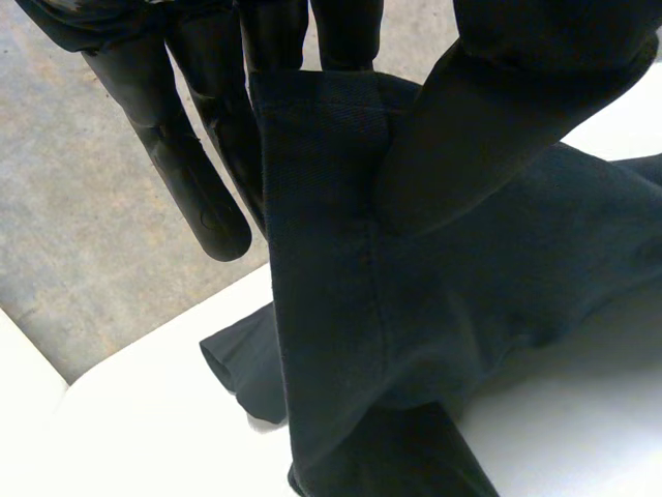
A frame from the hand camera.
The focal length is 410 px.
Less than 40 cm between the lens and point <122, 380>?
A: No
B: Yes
A

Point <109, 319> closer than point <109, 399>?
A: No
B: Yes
A

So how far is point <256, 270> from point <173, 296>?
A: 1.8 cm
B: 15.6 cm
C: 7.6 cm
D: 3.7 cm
B

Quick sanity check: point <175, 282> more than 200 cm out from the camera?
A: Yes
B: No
B

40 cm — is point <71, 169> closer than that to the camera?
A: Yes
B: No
B

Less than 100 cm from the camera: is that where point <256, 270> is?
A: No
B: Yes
B

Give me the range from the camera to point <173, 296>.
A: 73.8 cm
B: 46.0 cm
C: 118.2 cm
A

